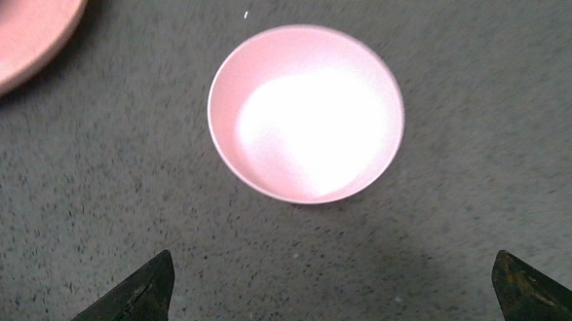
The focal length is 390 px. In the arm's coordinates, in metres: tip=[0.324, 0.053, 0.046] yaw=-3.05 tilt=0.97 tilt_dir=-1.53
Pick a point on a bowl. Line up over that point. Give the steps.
Bowl: pixel (307, 114)
Going straight down, the gripper lands at: (285, 316)
Gap right in the picture: about 0.012 m
Gap up in the picture: about 0.141 m
Picture right, in the arm's axes = (cos(yaw), sin(yaw)) = (cos(-3.05), sin(-3.05)) = (-0.996, -0.091)
Picture up, in the arm's axes = (-sin(yaw), cos(yaw)) = (0.091, -0.996)
Move = gap right * picture right + gap up * picture up = 0.012 * (-0.996, -0.091) + 0.141 * (0.091, -0.996) = (0.001, -0.142) m
Goal = tip + move = (0.324, 0.053) + (0.001, -0.142) = (0.325, -0.089) m
Length of the move = sqrt(0.001^2 + (-0.142)^2) = 0.142 m
Lined up to begin with (within 0.02 m)? 0.142 >= 0.02, so no
